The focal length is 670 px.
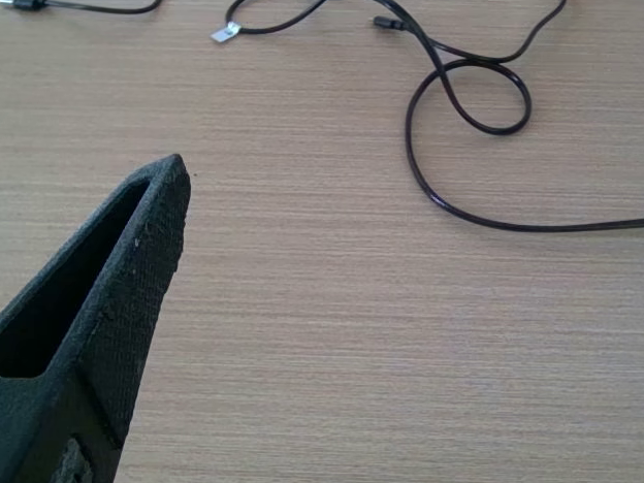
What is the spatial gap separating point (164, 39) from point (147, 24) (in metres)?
0.023

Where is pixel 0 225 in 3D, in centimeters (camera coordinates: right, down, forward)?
(-16.0, -0.9, 35.3)

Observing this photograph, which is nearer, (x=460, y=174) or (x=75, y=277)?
(x=75, y=277)

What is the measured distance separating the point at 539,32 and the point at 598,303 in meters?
0.196

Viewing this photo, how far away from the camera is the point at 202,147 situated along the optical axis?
1.227ft

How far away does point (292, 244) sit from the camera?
1.091 feet

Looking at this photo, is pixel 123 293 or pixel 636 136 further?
pixel 636 136

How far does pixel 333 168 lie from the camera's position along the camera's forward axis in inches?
14.09

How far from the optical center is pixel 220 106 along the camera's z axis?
15.38 inches

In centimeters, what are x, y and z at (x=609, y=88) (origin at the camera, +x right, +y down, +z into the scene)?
(16.9, -9.0, 37.8)

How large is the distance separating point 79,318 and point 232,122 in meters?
0.309

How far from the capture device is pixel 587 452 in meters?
0.264

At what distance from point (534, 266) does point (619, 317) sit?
0.045 metres

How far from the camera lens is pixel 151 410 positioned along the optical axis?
291mm

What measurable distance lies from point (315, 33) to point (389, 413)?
251 mm

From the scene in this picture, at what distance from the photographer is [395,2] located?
423 mm

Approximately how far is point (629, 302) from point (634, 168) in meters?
0.084

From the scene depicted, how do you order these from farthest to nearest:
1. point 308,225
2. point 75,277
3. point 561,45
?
point 561,45
point 308,225
point 75,277

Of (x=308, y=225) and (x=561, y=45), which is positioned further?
(x=561, y=45)

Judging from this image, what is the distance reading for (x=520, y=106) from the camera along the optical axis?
37.4 cm

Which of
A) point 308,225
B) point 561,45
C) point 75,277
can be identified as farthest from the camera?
point 561,45

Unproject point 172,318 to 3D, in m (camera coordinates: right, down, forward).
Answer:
(-0.067, 0.034, 0.314)

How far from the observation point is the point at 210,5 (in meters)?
0.448
